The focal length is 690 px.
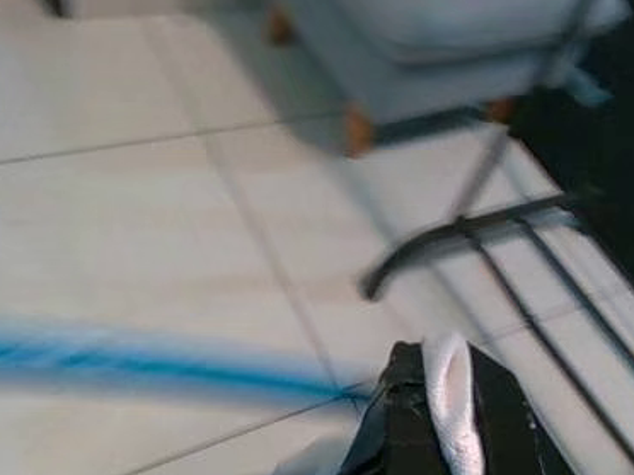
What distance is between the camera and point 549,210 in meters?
1.05

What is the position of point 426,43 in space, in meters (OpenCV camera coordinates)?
(0.147, -0.257, 0.922)

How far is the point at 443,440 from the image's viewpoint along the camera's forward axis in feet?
0.24

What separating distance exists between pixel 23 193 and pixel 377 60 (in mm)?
526

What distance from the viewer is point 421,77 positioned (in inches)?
38.96

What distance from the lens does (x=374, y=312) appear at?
0.98 meters

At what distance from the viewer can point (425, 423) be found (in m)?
0.07

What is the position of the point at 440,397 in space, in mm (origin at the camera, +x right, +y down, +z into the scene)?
(14, 18, 76)

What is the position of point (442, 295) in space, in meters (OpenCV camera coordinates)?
(0.187, 0.087, 1.017)

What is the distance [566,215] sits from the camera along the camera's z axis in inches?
45.69

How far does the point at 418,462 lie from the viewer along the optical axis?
0.229 feet

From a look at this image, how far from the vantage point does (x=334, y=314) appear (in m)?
0.96

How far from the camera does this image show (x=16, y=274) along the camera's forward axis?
0.91 metres

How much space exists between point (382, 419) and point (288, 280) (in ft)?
2.99
